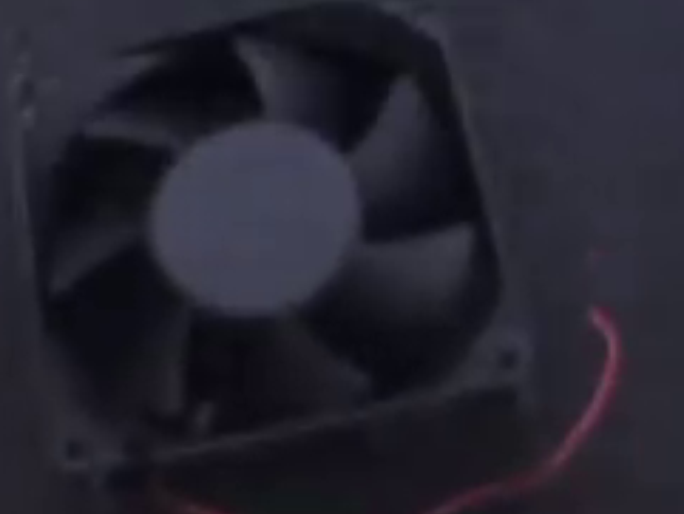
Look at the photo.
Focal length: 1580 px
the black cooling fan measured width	3.6 in.
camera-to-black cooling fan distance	12.1 in.
